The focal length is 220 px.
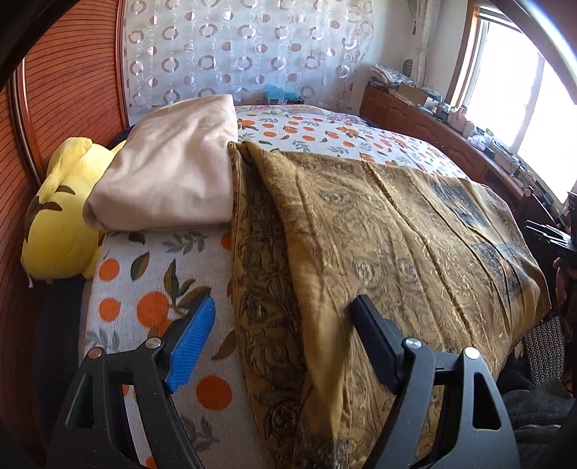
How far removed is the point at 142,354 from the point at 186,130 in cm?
21.7

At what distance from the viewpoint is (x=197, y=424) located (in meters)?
0.083

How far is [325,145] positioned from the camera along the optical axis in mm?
296

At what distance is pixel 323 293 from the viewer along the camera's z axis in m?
0.110

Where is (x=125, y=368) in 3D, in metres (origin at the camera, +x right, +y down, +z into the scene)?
(-0.056, 0.045, 0.056)

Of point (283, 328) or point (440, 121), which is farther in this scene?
point (440, 121)

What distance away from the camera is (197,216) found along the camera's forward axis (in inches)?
6.04

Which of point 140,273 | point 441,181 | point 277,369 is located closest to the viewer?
point 277,369

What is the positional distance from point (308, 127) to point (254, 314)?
32.3 centimetres

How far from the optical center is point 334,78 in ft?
5.343

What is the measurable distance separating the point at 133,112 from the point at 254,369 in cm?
224.5

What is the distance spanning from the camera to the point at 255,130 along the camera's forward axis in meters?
0.301

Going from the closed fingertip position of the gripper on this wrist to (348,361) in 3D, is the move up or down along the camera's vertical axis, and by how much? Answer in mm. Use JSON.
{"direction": "down", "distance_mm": 24}

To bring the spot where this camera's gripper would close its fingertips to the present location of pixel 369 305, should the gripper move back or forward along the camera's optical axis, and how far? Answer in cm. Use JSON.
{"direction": "back", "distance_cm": 3.2}

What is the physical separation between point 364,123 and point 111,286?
1.541 m

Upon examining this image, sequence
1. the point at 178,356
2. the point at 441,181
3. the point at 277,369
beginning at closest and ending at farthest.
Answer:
1. the point at 178,356
2. the point at 277,369
3. the point at 441,181

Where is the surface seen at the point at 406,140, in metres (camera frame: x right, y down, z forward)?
(0.280, -0.232, 0.413)

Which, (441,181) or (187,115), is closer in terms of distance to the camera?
(187,115)

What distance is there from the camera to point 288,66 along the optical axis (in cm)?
151.1

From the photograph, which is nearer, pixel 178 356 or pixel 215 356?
pixel 178 356

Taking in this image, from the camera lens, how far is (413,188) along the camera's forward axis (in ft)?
0.778

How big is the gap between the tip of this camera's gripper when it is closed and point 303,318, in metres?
0.030

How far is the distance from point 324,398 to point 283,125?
0.363 m

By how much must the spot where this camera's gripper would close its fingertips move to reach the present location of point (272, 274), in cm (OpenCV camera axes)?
(-0.7, -1.4, 1.6)

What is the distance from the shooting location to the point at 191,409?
0.088 meters

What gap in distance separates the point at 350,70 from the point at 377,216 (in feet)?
7.224

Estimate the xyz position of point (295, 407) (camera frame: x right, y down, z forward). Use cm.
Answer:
(0.6, 8.4, 9.1)
